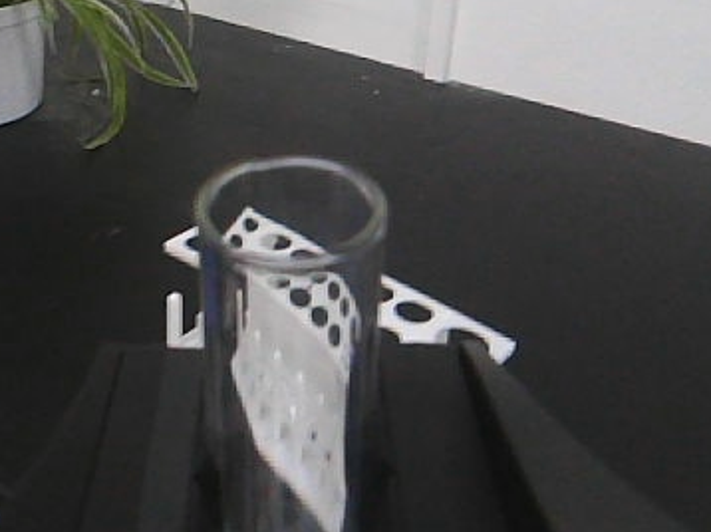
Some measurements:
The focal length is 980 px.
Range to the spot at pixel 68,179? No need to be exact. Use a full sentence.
The spot at pixel 68,179 is at a depth of 88 cm.
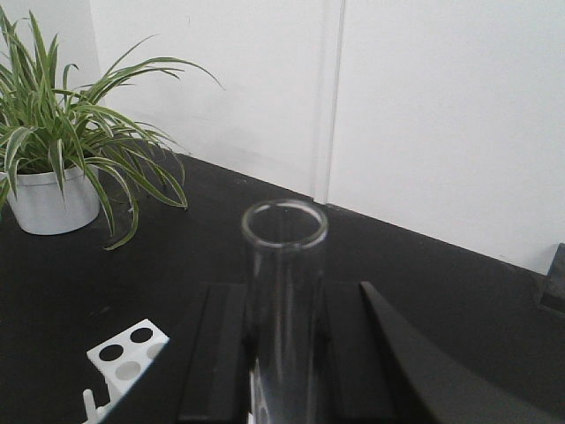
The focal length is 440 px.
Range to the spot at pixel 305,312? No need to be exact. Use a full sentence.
The spot at pixel 305,312 is at a depth of 10 cm.
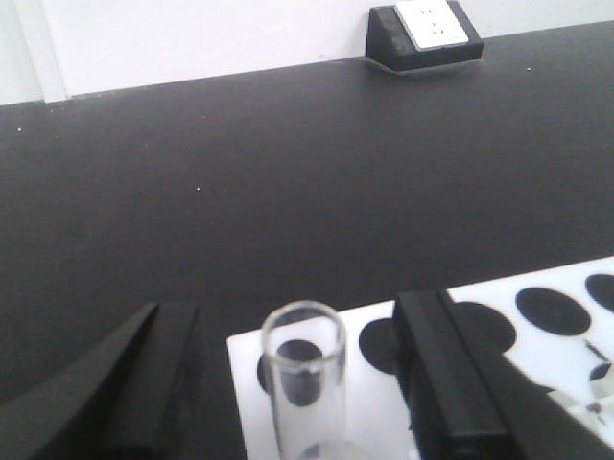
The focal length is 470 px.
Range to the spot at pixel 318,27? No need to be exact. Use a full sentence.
The spot at pixel 318,27 is at a depth of 67 cm.
